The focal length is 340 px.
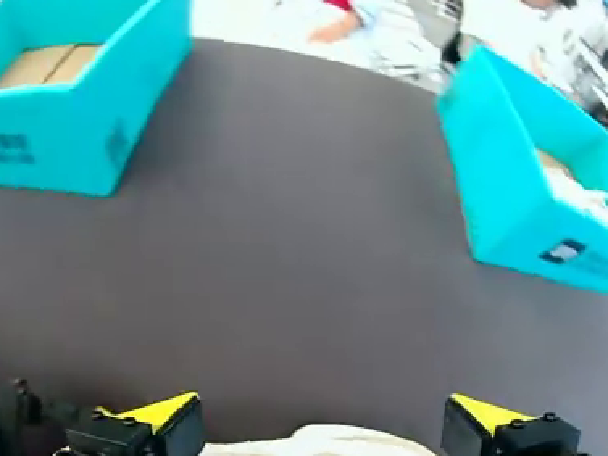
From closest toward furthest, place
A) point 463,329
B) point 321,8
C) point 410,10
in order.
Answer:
point 463,329 → point 321,8 → point 410,10

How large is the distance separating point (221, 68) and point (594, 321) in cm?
69.3

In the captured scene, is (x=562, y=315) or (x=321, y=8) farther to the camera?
(x=321, y=8)

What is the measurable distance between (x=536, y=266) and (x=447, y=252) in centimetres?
13.5

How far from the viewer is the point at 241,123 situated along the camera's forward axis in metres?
0.396

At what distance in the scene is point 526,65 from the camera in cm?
117.9

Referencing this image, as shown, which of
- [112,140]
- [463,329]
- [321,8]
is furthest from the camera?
[321,8]

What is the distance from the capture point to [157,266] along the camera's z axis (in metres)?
0.288

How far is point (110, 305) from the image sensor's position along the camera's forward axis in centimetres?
26.0

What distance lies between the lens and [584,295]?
40.0 centimetres

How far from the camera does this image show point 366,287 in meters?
0.322

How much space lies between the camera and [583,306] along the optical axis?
38.8cm

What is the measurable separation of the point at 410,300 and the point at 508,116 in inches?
9.65

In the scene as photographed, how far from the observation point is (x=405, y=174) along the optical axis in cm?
41.3

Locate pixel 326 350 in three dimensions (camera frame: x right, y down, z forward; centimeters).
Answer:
(1.9, 10.7, 28.3)

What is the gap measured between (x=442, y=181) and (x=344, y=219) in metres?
0.167

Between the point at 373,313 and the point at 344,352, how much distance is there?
0.160ft

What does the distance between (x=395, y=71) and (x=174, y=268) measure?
214.5cm

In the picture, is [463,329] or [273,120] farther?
[273,120]

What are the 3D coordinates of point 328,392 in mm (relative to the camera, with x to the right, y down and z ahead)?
(20, 140, 265)

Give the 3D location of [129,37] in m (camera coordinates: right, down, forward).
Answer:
(-0.165, -0.186, 0.255)

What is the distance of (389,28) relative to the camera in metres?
2.378

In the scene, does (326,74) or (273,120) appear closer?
(273,120)
